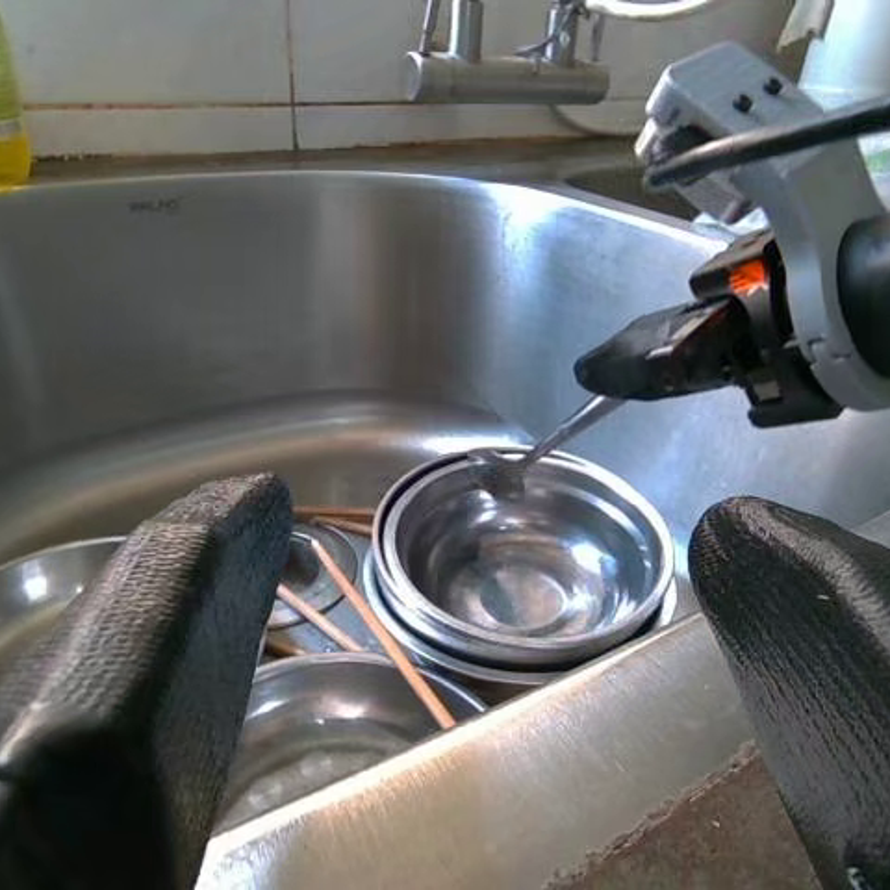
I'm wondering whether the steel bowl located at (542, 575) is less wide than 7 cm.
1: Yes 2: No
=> 2
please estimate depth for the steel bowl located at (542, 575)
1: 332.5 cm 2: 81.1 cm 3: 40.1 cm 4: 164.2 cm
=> 3
